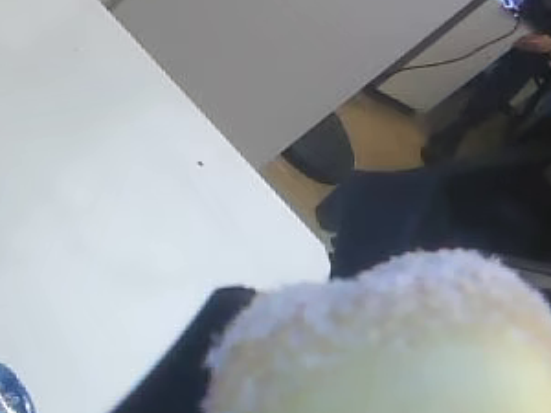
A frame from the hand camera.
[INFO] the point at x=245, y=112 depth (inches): 58.9
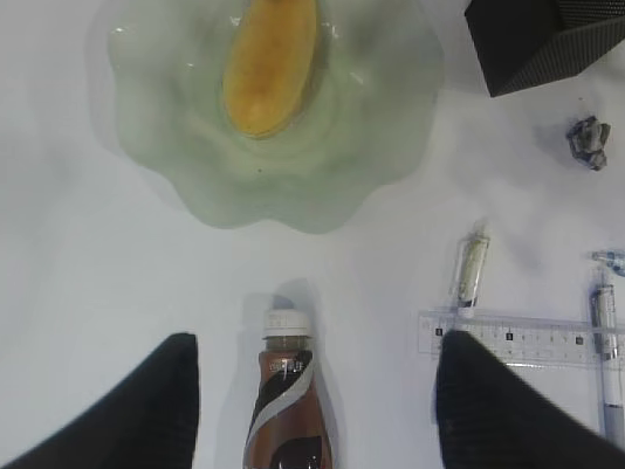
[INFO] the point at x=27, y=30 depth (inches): 16.9
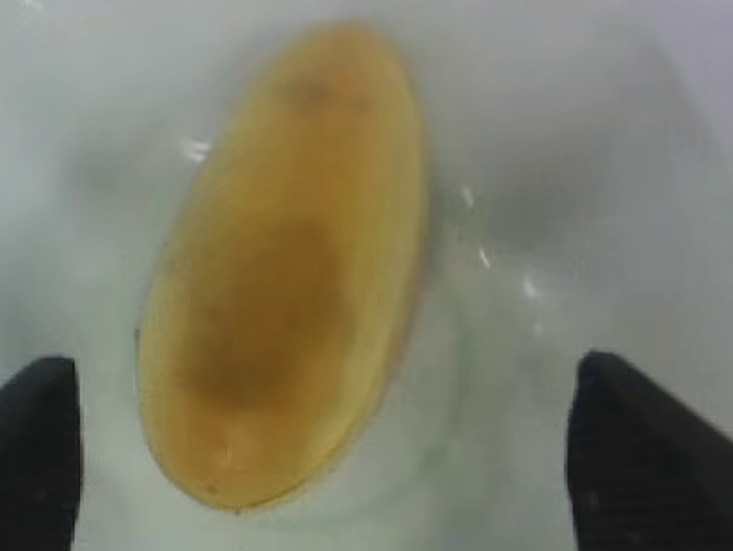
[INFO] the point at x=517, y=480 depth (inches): 9.4
